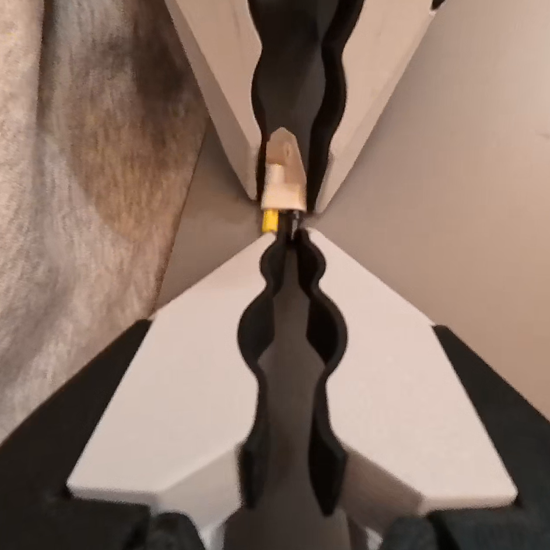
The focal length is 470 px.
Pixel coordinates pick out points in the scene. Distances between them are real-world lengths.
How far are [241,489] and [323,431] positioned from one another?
0.015 meters

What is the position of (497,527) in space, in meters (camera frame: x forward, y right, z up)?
(0.059, 0.029, -0.032)

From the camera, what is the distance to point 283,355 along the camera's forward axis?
6.05 inches

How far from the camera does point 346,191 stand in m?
0.157

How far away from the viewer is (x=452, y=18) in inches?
6.18

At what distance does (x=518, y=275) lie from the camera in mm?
141

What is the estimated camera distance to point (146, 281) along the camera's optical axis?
16.9 cm

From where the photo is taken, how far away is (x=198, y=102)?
180 millimetres

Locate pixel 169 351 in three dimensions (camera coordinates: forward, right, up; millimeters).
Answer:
(88, -19, -14)

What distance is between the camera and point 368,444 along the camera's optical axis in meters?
0.070

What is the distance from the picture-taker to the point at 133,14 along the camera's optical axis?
0.178 meters

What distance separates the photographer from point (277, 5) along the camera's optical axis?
172 mm

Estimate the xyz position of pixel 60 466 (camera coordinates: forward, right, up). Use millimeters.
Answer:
(69, -31, -27)

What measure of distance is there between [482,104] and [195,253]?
0.108 meters
